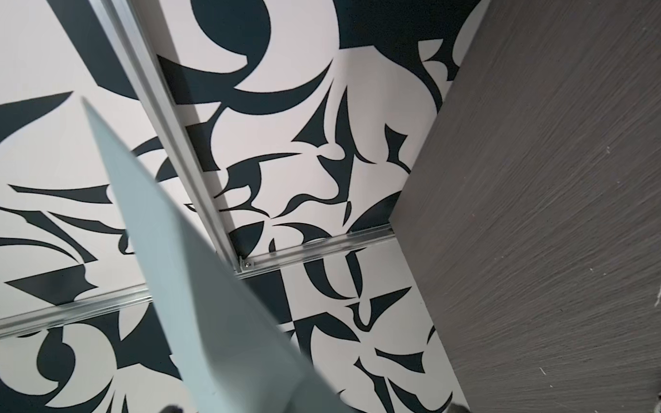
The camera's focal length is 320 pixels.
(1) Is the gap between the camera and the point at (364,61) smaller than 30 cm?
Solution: no
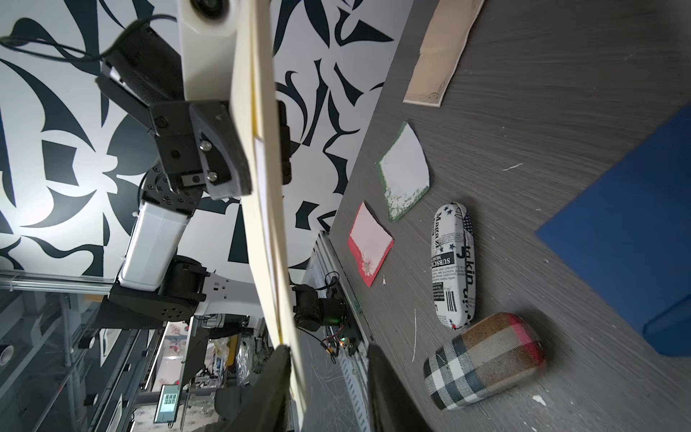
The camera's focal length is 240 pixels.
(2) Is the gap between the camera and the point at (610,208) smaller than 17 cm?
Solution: no
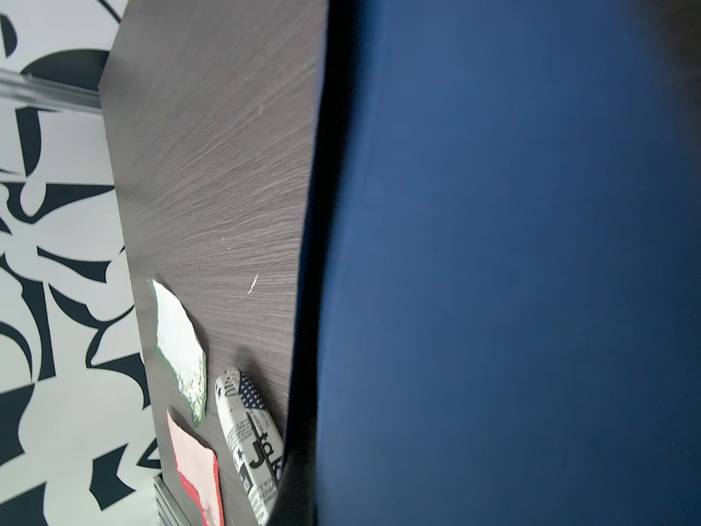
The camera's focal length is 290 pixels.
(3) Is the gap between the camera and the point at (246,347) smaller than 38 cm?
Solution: yes
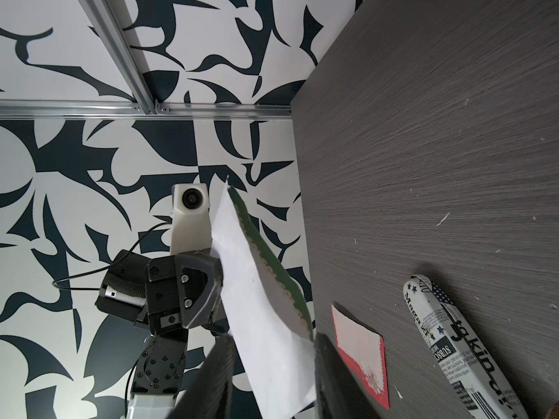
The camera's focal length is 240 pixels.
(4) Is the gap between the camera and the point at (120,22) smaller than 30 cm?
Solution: no
